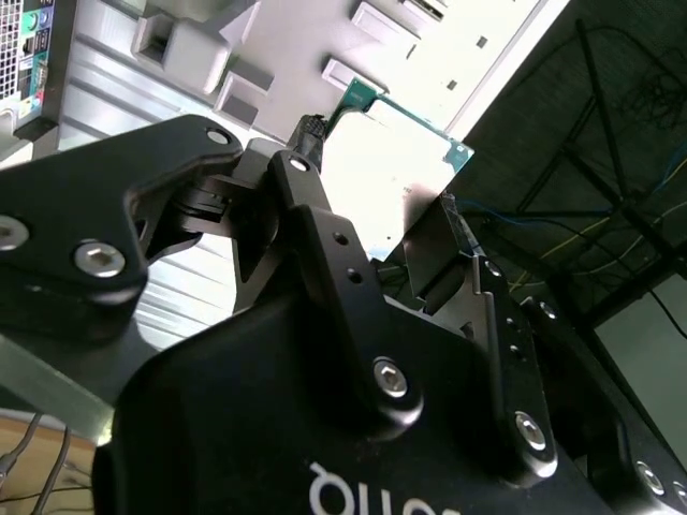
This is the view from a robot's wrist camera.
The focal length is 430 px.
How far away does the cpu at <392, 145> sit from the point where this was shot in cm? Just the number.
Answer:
13.7
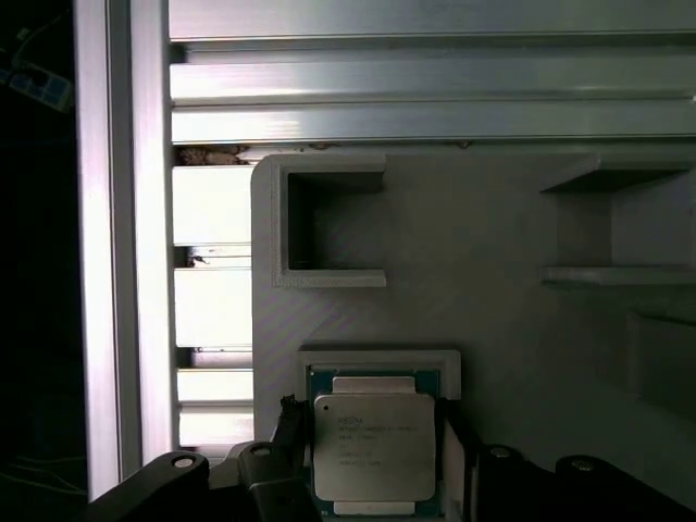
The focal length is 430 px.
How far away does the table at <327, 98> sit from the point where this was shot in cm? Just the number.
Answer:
16.7
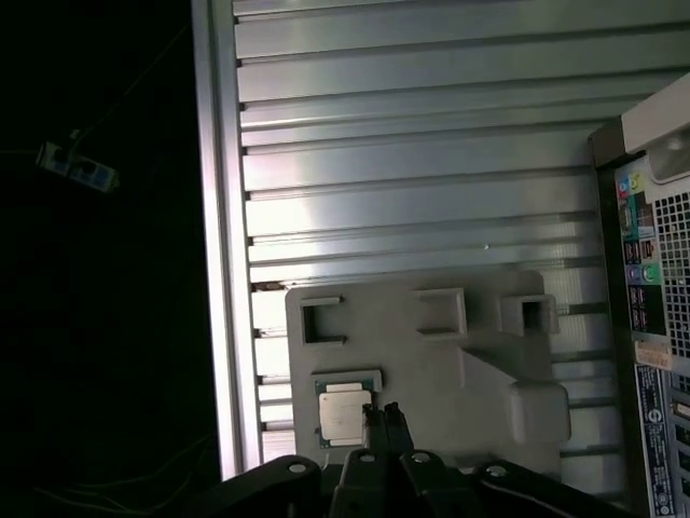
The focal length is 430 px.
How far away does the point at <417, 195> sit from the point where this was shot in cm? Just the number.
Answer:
36.4
